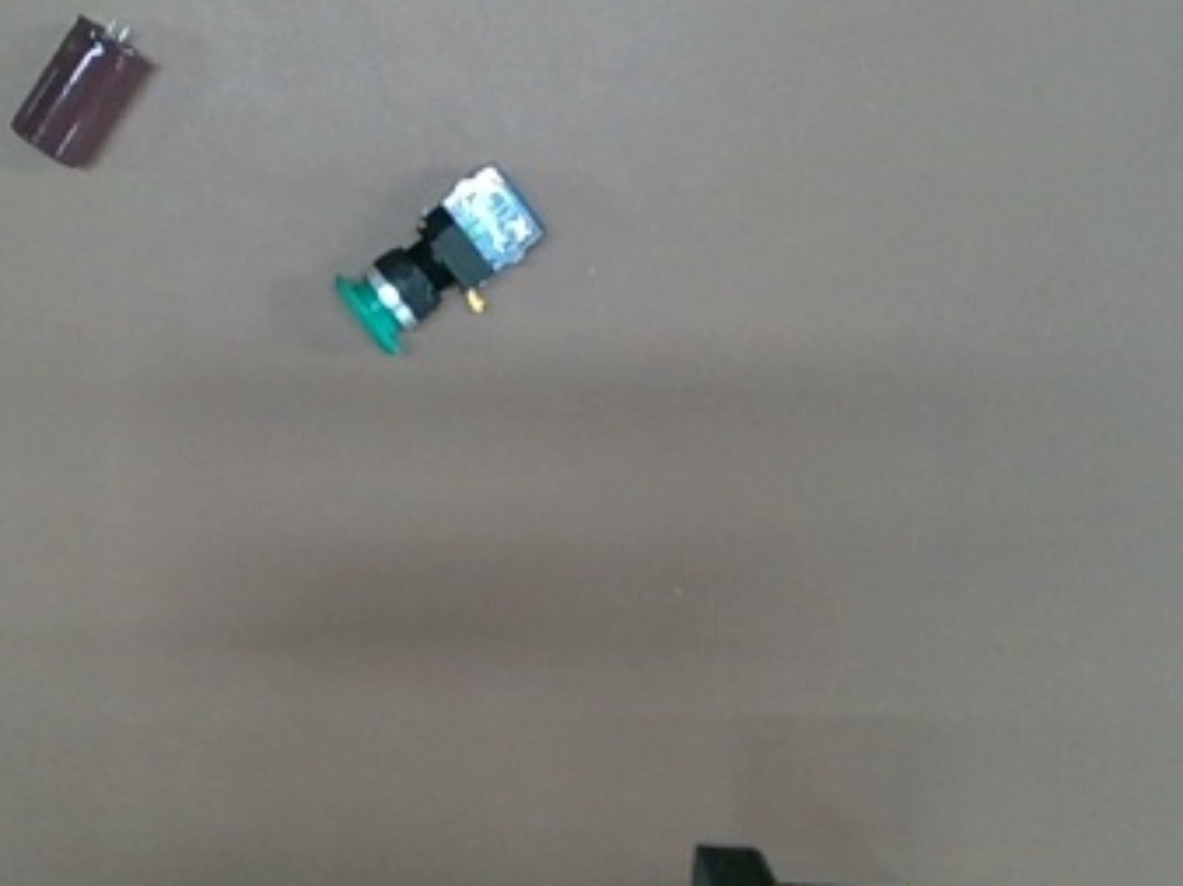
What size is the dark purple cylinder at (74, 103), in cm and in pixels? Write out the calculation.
True size ≈ 5.6 cm
Edge pixels: (43, 152), (124, 29)
Size in the image = √((124 − 43)² + (152 − 29)²) = 147 px
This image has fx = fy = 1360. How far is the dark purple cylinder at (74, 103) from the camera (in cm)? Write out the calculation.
Distance = focal length × true size ÷ size in the image = 1360 × 5.6 ÷ 147 = 51.8 cm
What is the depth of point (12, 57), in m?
0.53
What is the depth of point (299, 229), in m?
0.54
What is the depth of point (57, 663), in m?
0.57
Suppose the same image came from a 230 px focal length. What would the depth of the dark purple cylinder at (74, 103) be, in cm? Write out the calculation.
Distance = focal length × true size ÷ size in the image = 230 × 5.6 ÷ 147 = 8.8 cm
